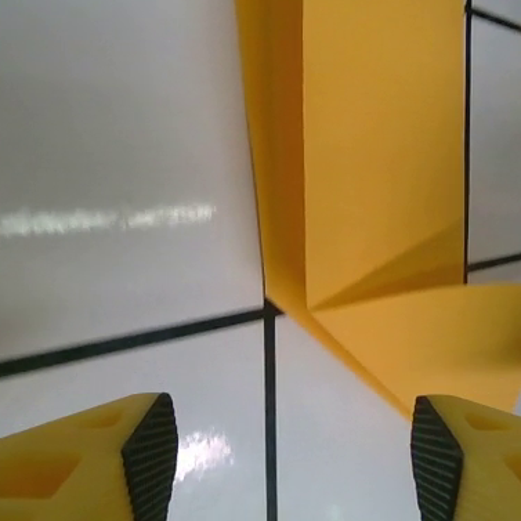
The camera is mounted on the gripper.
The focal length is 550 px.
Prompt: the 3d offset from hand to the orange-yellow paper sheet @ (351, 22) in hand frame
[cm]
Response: 1.7 cm to the right, 5.3 cm up, 9.7 cm forward.

